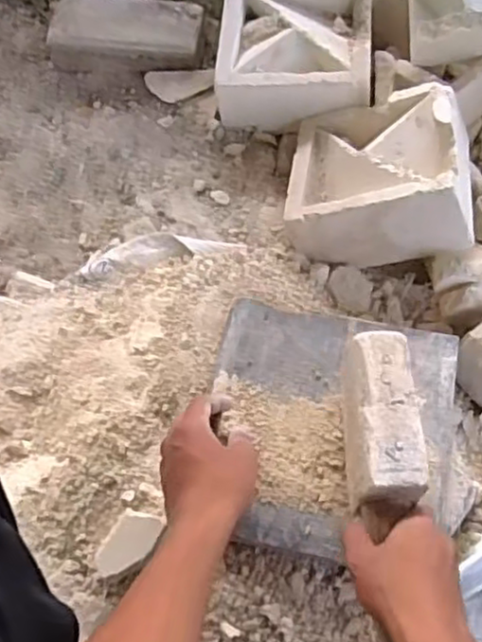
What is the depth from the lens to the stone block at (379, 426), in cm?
58.9
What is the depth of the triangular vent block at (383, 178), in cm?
85.5
